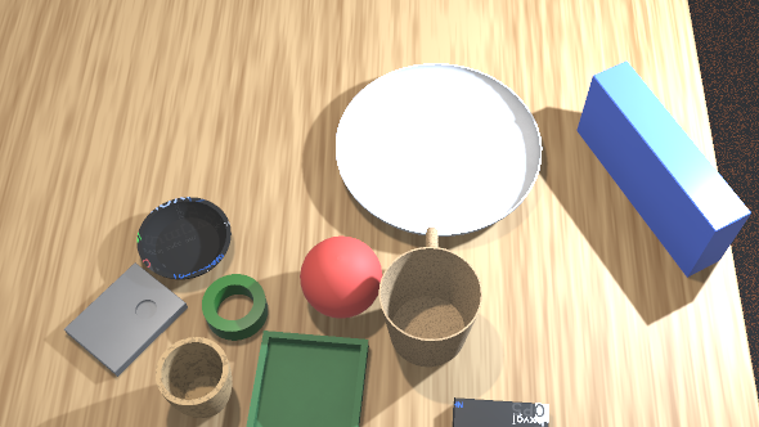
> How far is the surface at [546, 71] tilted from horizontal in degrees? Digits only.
0
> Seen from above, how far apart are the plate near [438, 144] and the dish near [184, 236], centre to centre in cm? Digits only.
23.6
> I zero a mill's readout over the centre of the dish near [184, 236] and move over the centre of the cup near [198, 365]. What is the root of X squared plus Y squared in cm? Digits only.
13.6
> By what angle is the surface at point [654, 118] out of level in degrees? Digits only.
0
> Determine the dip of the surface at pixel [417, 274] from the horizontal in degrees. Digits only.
84
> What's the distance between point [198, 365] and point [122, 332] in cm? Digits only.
7.3
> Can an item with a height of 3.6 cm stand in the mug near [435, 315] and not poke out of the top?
yes
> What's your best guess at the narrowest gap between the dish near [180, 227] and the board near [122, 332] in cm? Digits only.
0.5
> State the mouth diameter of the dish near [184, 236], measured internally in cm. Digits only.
7.1
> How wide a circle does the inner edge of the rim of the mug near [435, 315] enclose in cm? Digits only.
7.6
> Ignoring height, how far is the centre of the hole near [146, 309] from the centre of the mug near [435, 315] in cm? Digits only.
23.2
